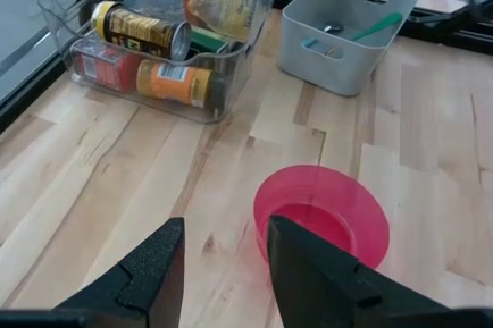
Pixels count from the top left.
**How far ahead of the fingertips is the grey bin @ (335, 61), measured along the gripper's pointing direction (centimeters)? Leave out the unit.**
38

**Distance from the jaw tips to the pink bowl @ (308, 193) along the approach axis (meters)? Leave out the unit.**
0.24

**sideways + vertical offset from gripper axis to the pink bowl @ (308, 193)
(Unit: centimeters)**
right 10, then down 10

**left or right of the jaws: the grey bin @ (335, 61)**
right

